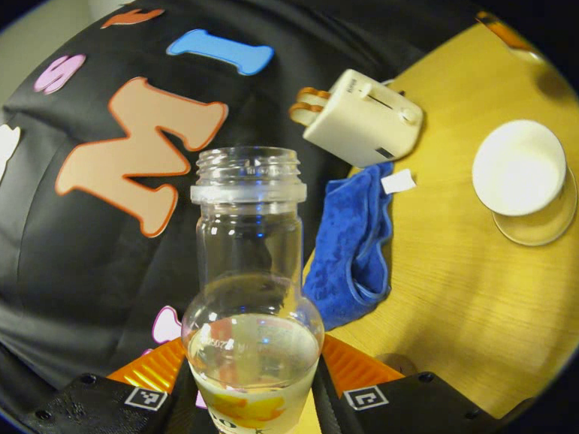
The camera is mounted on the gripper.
1. 0.23 m: is point (x=422, y=256) farther than that from the camera?
Yep
2. What's the 3D distance point (x=363, y=252) to point (x=422, y=256)? Answer in meters.
About 0.099 m
3. Depth of point (x=330, y=255) from the viewer? Answer in meters.
About 0.429 m
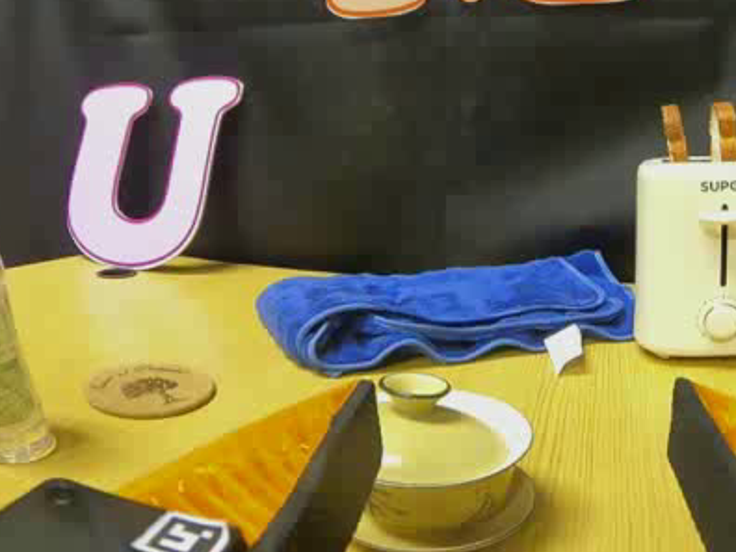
4. 0.6 m: is the toaster at pixel (x=718, y=255) farther than that from the camera?
Nope
5. What's the 3D distance the coaster at pixel (x=149, y=389) to the toaster at pixel (x=718, y=255)? Answer in meters.
About 0.475 m
6. Depth of the coaster at pixel (x=149, y=389) from the viewer? Answer in meters.
About 0.462 m
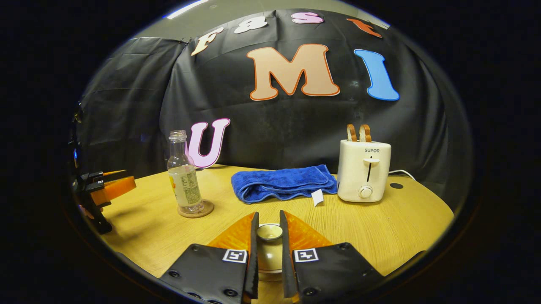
7. 2 m: is point (x=187, y=117) farther than that from the camera?
Nope
8. What's the 3D distance the toaster at pixel (x=364, y=169) to the lid at pixel (x=269, y=232)? Answer in meters.
About 0.306 m
9. Depth of the toaster at pixel (x=364, y=169) from the viewer? Answer in meters.
About 0.293 m
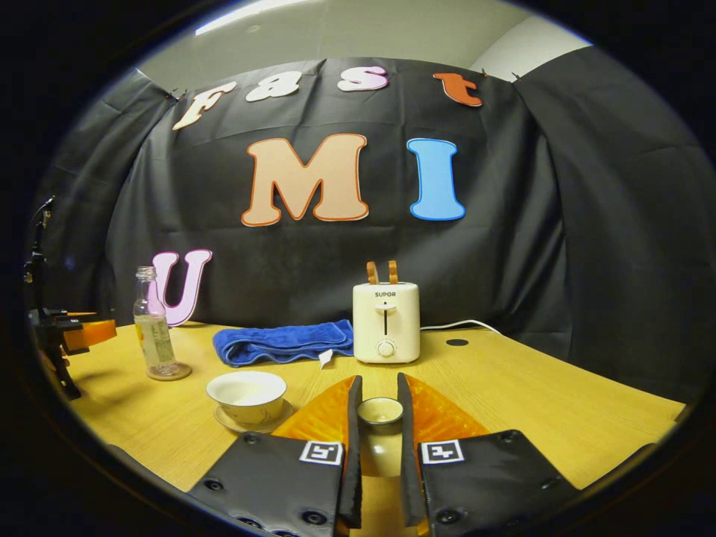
10. 0.3 m: is point (x=541, y=167) farther than that from the camera?
Yep
11. What's the 3D distance the white toaster at pixel (x=385, y=321) to the open teacup at pixel (x=247, y=395)? Answer in meters.
About 0.313 m
12. Depth of the blue cloth at pixel (x=285, y=343) from the viewer? Answer in meters.
About 0.550 m
